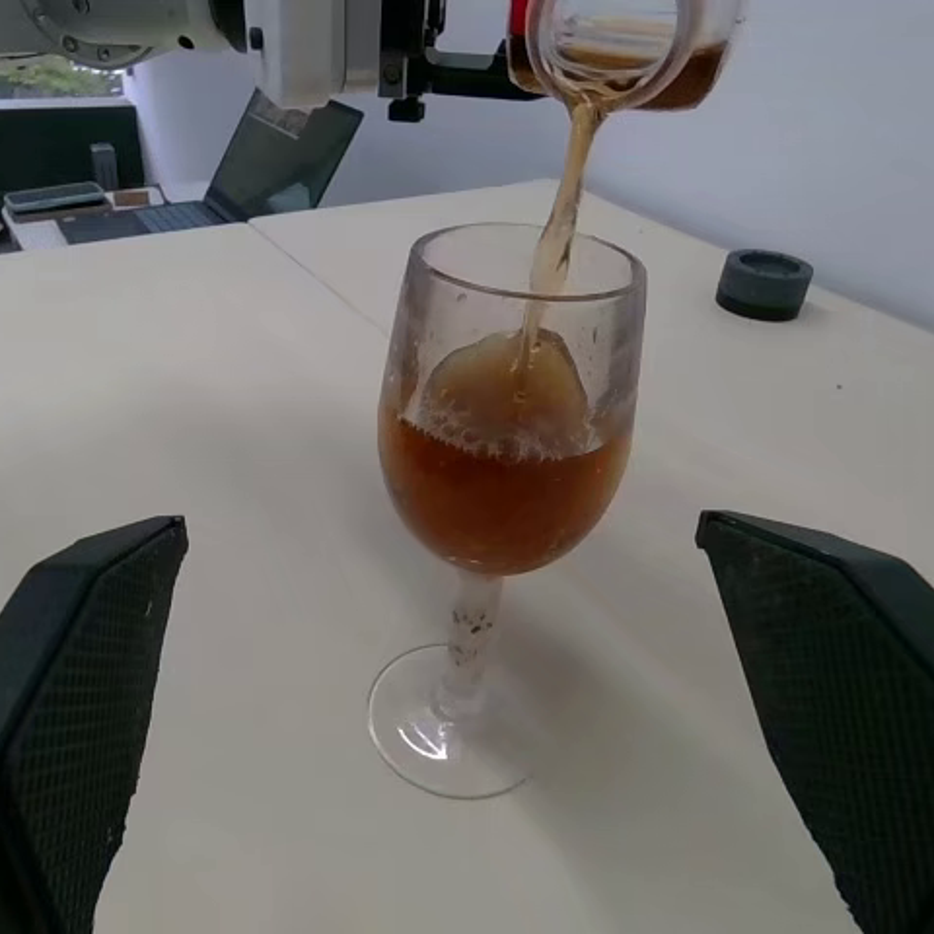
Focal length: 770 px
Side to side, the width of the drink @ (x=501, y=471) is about 6.0 cm.
